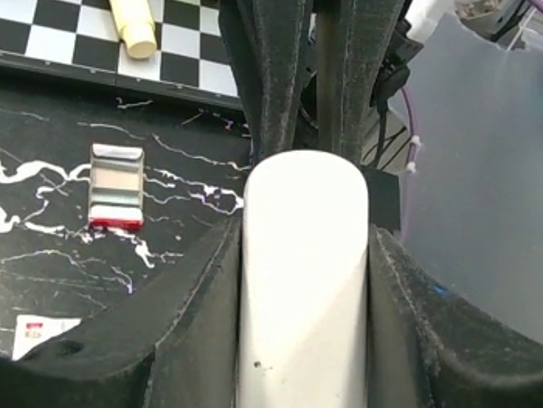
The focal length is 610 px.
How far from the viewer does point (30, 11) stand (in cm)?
51.8

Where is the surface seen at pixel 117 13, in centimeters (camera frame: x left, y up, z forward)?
(13.4, 16.7, 52.9)

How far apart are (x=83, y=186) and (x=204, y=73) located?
15.3cm

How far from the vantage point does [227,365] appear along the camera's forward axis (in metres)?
0.126

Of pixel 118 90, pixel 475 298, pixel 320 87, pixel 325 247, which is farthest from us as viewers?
pixel 475 298

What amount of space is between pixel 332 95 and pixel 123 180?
361 mm

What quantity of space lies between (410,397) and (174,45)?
51.2cm

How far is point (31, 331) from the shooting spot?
0.403 meters

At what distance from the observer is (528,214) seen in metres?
0.644

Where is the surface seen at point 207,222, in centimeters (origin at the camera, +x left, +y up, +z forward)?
(5.1, -1.4, 50.0)

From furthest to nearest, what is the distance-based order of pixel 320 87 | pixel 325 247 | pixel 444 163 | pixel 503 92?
pixel 503 92 > pixel 444 163 > pixel 320 87 > pixel 325 247

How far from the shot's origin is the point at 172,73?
53.9 cm

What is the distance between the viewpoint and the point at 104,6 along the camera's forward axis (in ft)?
1.803

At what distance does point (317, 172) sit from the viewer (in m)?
0.136

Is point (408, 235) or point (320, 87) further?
point (408, 235)

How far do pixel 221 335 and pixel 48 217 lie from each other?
37.4 cm

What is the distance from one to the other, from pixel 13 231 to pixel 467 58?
0.573 meters

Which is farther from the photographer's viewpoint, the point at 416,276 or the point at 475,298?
the point at 475,298

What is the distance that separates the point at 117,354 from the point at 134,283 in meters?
0.391

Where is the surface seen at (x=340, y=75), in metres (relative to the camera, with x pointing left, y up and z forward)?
(-0.017, 0.031, 0.146)

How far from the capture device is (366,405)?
133mm

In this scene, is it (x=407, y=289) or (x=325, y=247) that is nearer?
(x=407, y=289)

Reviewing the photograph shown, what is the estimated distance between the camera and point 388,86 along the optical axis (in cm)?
51.2
